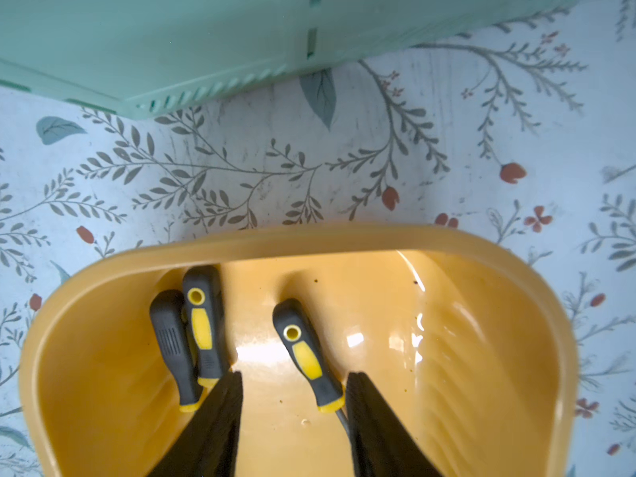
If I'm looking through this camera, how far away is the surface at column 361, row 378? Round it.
Maybe 9 centimetres.
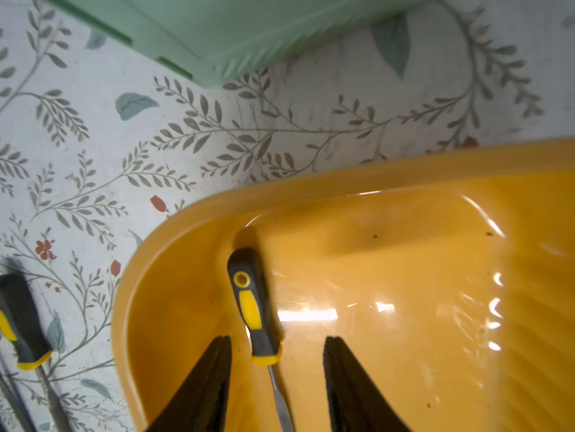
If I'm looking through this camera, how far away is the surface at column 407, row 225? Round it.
Maybe 12 centimetres.
